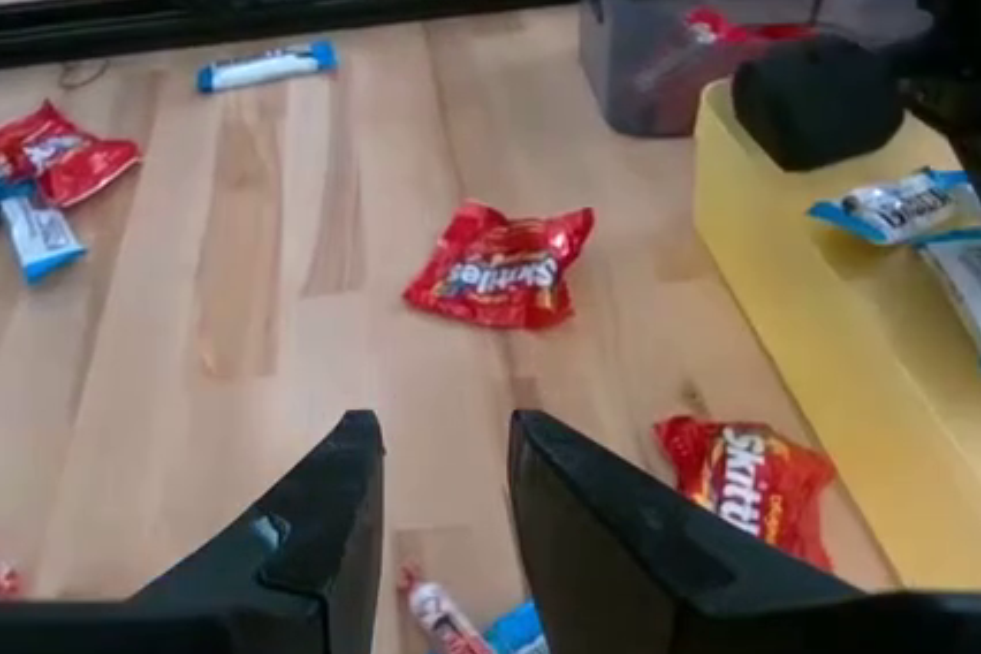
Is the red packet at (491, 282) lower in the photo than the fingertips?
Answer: No
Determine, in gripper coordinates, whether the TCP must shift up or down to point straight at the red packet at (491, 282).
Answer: Down
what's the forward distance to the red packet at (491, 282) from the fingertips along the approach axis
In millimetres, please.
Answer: 234 millimetres
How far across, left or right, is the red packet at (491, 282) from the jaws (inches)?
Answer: Right 1.4 inches
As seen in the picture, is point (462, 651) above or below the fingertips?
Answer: Below
